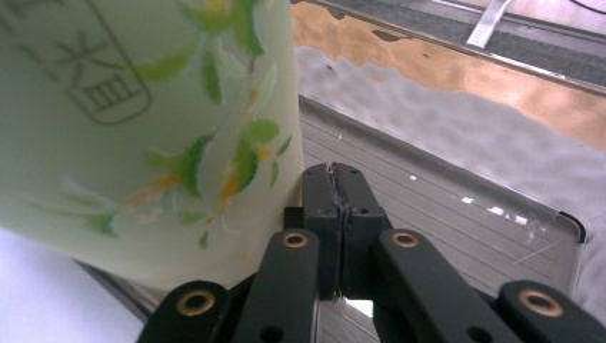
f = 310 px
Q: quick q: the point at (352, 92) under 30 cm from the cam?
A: yes
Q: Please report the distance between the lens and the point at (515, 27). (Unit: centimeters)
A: roughly 122.3 cm
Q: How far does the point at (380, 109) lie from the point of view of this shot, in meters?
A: roughly 0.192 m
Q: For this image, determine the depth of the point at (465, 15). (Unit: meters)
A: roughly 1.298 m
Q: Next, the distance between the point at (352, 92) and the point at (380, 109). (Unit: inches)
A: roughly 0.8 in
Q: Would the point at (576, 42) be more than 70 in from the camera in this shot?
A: no
